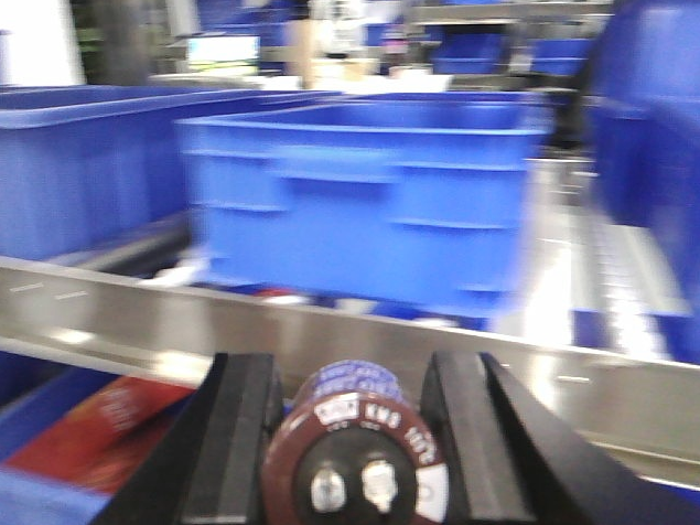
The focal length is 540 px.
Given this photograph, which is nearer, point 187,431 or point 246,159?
point 187,431

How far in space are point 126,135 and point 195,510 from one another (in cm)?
65.0

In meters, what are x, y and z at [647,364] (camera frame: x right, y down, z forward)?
(0.218, 0.075, 0.406)

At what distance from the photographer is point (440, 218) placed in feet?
1.485

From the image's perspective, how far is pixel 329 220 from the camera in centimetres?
48.3

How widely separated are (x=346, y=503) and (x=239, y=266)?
47.7 cm

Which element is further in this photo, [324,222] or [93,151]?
[93,151]

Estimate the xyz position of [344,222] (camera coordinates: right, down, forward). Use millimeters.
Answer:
(-5, -35, 478)

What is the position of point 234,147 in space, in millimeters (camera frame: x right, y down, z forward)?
(-105, -105, 494)

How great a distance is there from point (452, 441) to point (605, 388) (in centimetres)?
38.1

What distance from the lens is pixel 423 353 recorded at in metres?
0.454

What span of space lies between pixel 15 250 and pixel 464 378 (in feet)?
1.757

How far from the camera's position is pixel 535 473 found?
0.078 m

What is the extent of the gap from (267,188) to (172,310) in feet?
0.471

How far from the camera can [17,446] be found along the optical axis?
0.956 m

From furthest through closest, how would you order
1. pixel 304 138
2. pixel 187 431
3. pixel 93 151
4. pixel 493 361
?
pixel 93 151
pixel 304 138
pixel 493 361
pixel 187 431

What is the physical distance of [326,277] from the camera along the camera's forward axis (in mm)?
517

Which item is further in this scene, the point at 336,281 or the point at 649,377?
the point at 336,281

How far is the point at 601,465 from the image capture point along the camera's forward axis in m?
0.076

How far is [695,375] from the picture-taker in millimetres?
402

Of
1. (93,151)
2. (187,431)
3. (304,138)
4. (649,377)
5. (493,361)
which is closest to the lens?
(187,431)

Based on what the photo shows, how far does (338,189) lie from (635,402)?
286 mm

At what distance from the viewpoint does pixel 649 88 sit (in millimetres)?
868
